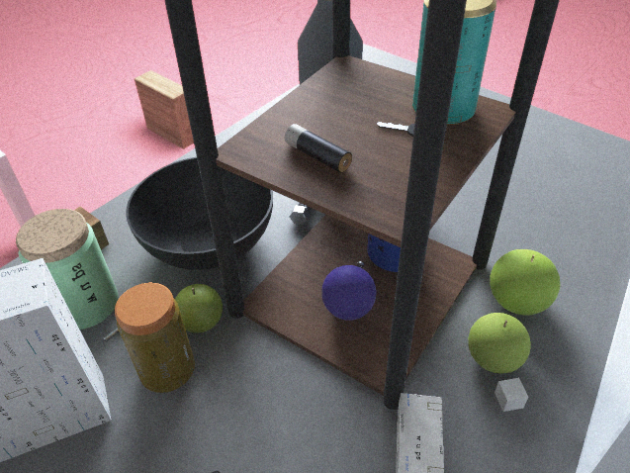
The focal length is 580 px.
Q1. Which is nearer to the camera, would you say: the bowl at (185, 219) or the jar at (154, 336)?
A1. Weighing the bowl at (185, 219) against the jar at (154, 336) for camera distance, the nearer is the jar.

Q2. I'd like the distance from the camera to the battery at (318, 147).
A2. Along the camera's viewing axis, the battery at (318, 147) is 21.3 inches out.

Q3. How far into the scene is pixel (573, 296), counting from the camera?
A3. From the lens, pixel (573, 296) is about 29.5 inches away.

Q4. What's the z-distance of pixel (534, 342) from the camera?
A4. The distance between the lens and pixel (534, 342) is 27.6 inches.

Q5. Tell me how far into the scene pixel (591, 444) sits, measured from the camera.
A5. Pixel (591, 444) has a depth from the camera of 23.7 inches.

